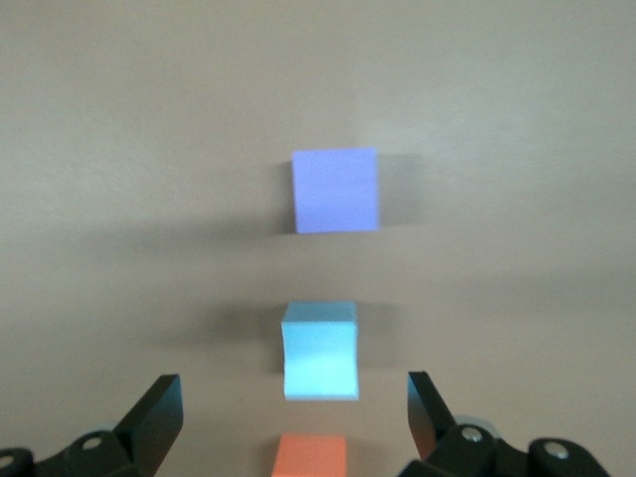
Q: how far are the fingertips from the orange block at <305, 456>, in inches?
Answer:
9.1 inches.
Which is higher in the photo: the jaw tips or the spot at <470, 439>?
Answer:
The jaw tips.
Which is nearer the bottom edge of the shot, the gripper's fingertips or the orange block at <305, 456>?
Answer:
The orange block at <305, 456>.
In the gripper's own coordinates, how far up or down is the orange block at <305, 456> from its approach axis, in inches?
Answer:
Down by 6.2 inches.
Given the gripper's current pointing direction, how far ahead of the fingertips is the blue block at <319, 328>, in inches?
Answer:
4.7 inches.
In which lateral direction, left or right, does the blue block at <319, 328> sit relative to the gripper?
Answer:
Right.
